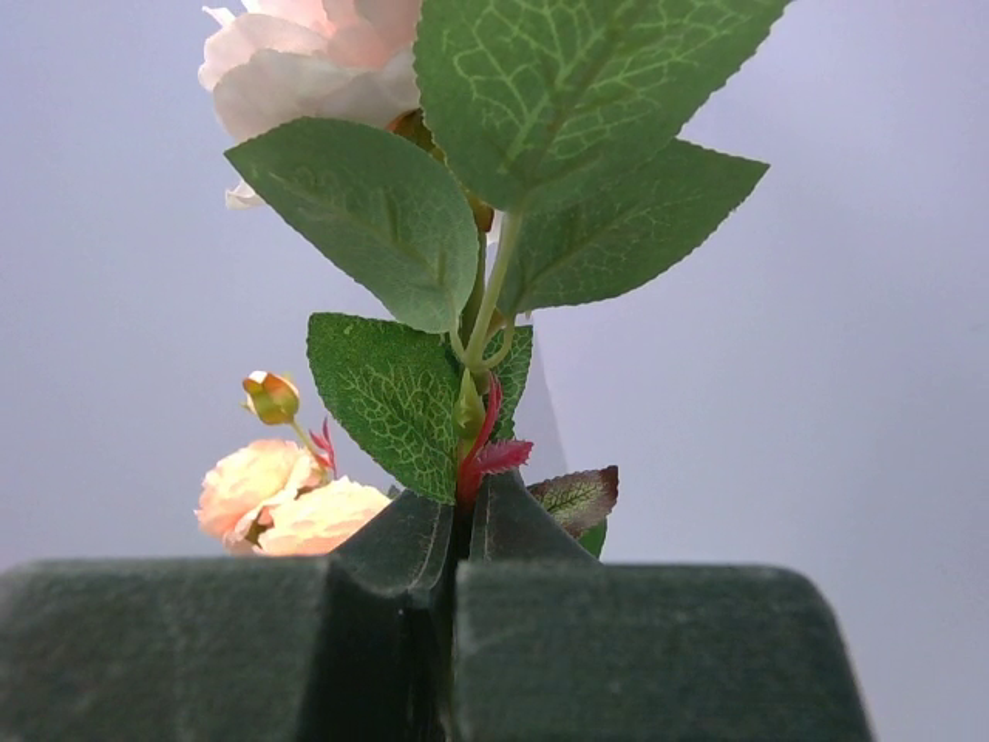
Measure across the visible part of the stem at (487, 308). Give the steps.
Actual size ≈ 2.7 cm
Edge pixels: (471, 368), (514, 213)
Size in the image = sqrt((514 - 471)^2 + (368 - 213)^2) = 161 px
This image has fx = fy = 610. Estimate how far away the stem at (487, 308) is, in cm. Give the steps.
Depth = focal length * actual size / size in the image = 610 * 2.7 / 161 = 10.2 cm
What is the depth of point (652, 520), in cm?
56.3
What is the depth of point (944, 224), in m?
0.328
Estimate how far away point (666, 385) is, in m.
0.511
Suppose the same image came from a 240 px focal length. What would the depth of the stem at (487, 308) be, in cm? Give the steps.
Depth = focal length * actual size / size in the image = 240 * 2.7 / 161 = 4.0 cm
